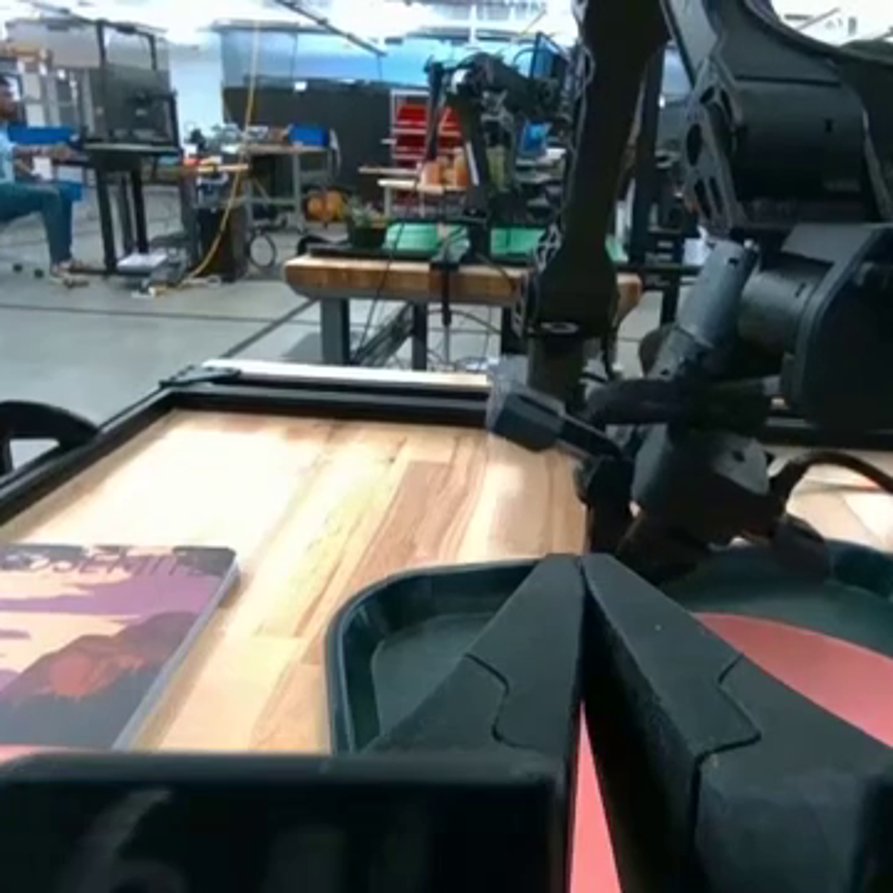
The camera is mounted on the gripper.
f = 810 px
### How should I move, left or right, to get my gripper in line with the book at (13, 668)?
Left

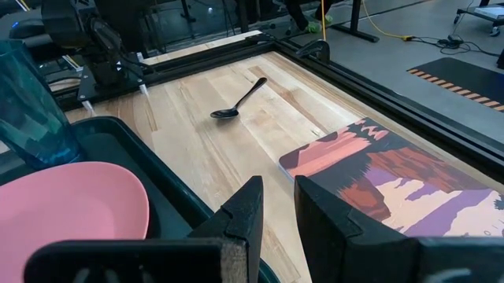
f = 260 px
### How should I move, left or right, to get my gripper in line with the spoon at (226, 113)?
Left

